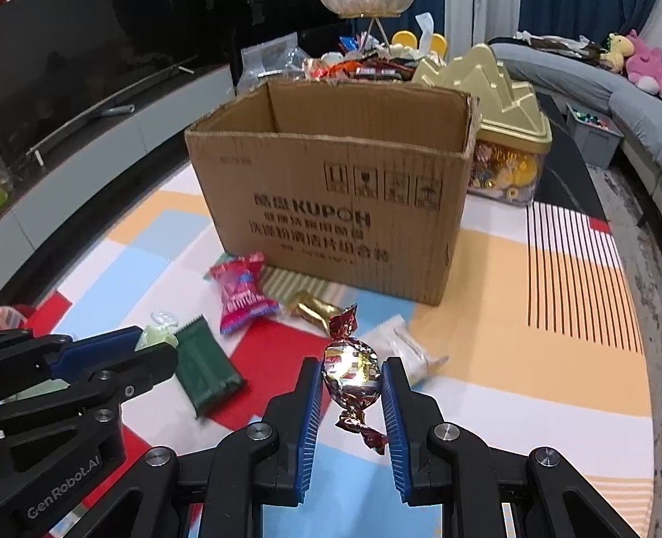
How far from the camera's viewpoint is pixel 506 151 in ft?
1.165

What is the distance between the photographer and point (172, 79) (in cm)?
149.0

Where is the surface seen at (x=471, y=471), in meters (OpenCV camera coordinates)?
(0.030, 0.044, 0.060)

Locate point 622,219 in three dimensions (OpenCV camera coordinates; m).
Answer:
(1.133, -0.202, 0.957)

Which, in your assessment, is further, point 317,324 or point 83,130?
point 83,130

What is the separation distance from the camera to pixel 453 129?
30.8cm

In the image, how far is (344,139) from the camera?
20.9cm

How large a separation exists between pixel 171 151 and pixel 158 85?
1.318 feet

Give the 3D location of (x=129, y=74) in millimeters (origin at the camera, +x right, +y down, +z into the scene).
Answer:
(-1018, -969, 1267)

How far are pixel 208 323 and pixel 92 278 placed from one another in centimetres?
21.8

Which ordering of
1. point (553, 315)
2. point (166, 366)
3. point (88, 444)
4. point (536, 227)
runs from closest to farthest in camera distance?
point (88, 444)
point (166, 366)
point (553, 315)
point (536, 227)

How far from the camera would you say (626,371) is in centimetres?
21.4

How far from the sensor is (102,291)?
0.355m

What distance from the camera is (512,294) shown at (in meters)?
0.297

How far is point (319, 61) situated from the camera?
55.4 centimetres

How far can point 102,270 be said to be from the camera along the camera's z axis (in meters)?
0.384

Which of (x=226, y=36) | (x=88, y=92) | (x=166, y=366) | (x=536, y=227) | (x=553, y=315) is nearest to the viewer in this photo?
(x=166, y=366)

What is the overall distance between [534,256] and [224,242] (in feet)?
1.118

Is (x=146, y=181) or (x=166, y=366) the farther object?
(x=146, y=181)

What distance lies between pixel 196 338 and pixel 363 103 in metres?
0.287

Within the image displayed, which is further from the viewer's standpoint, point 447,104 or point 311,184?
point 447,104

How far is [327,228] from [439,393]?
0.158 metres

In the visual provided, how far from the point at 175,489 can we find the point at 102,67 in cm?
176.8
